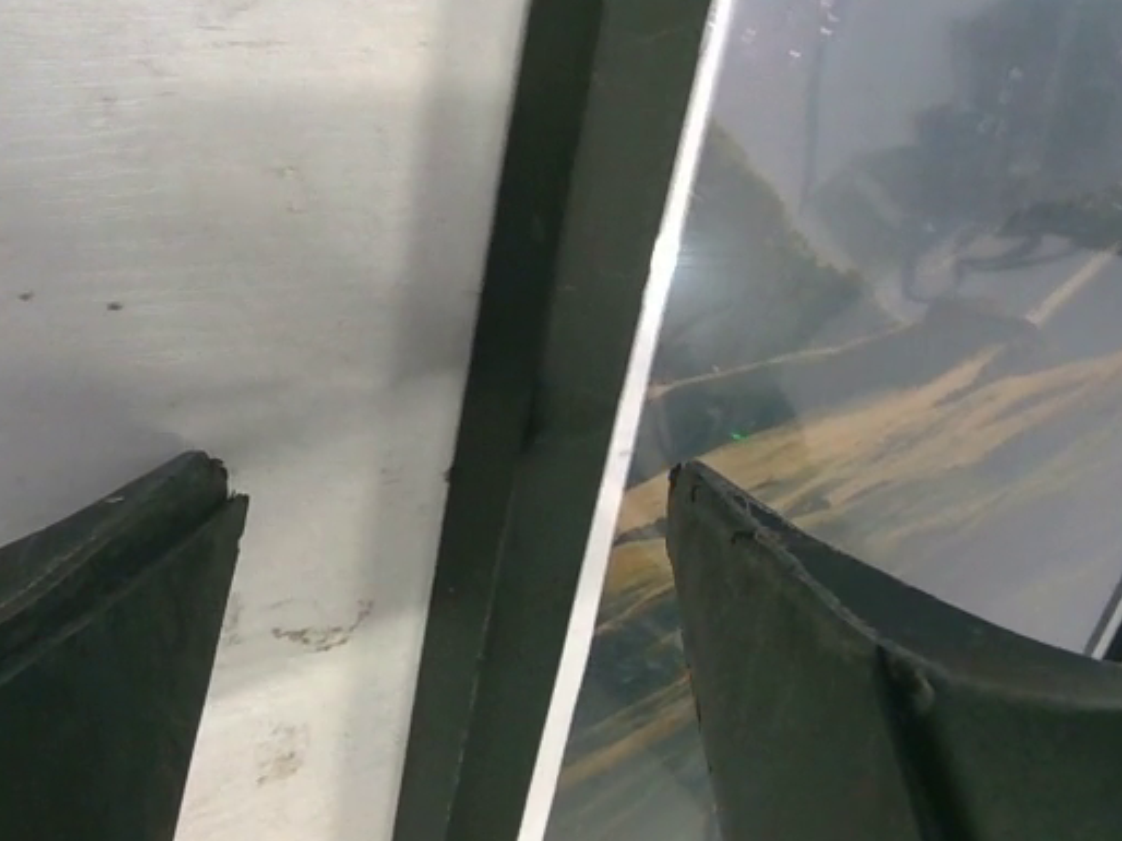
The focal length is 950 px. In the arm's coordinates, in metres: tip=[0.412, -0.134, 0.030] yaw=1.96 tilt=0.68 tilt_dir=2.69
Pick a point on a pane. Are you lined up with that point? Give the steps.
Pane: at (1057, 44)
Where the gripper would land if lowered straight down: (385, 417)
Gap right in the picture ≈ 0.161 m
Gap up in the picture ≈ 0.054 m
Picture right, in the arm's axes = (cos(yaw), sin(yaw)) = (cos(1.96), sin(1.96)) = (-0.379, 0.925)
Picture up, in the arm's axes = (-sin(yaw), cos(yaw)) = (-0.925, -0.379)
Move = gap right × picture right + gap up × picture up = 0.161 × (-0.379, 0.925) + 0.054 × (-0.925, -0.379) = (-0.111, 0.128) m
New position = tip + move = (0.412, -0.134) + (-0.111, 0.128) = (0.301, -0.006) m
Length of the move = √((-0.111)² + 0.128²) = 0.169 m
Lined up (within 0.02 m)? 0.169 ≥ 0.02, so no
